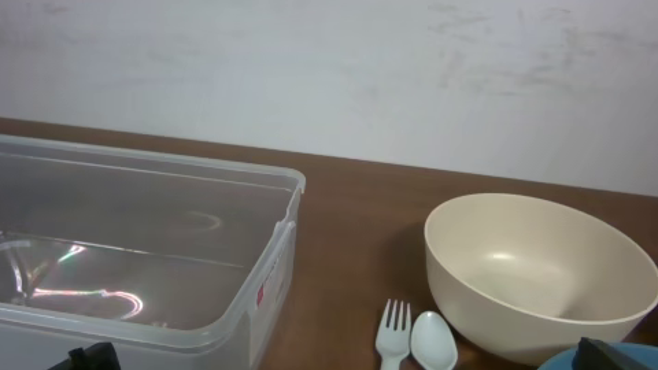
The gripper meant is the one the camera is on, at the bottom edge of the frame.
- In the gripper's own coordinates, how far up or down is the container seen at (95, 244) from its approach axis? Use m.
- down: 0.137 meters
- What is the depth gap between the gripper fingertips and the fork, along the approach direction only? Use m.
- 0.188 meters
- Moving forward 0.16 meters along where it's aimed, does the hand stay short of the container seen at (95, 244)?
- yes
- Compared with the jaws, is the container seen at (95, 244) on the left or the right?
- left
